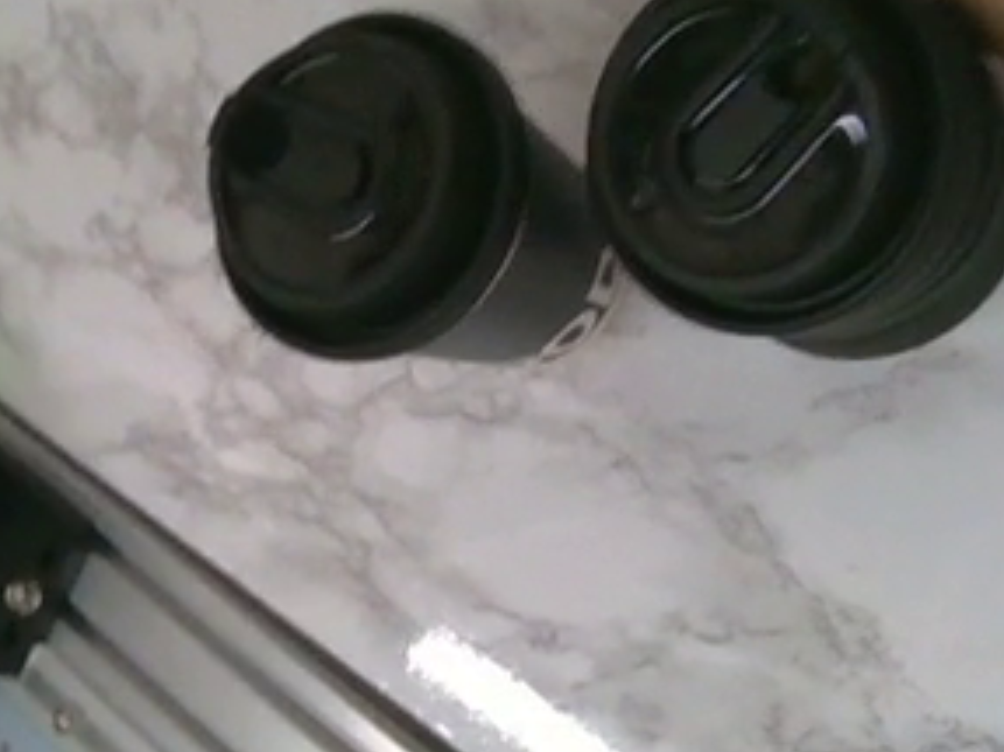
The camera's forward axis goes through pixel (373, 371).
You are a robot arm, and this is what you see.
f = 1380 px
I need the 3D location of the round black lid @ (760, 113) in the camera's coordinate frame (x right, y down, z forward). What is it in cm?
[8.4, -5.6, 29.9]
